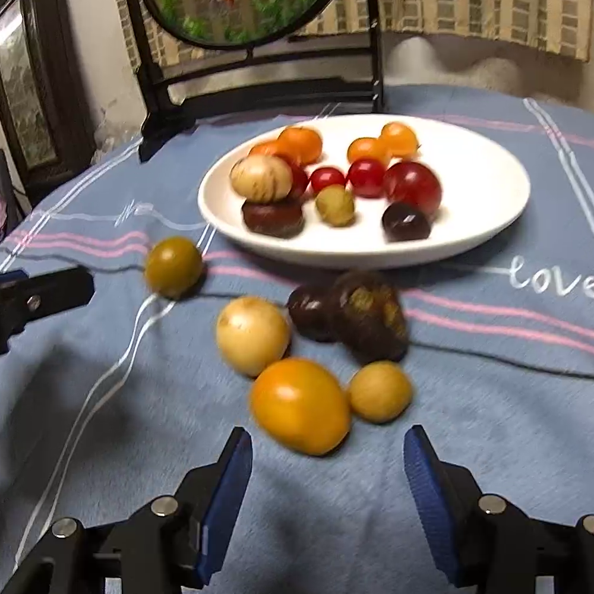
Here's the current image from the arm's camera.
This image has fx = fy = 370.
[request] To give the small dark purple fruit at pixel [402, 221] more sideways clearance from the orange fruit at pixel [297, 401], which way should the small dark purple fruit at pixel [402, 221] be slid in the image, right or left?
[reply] Right.
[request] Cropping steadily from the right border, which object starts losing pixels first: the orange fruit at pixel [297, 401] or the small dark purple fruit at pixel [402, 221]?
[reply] The small dark purple fruit.
